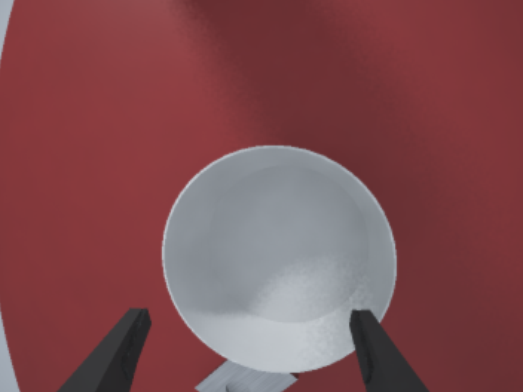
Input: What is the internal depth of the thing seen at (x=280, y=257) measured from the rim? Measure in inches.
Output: 1.9 in.
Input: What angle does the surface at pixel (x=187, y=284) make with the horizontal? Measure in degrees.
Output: 82°.
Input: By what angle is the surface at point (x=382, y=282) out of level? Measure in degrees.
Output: 82°.
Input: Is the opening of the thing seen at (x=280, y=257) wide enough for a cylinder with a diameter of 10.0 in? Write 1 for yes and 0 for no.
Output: 0
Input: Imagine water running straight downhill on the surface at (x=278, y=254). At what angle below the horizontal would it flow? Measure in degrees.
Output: 0°.
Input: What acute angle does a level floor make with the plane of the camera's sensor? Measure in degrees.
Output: 14°.
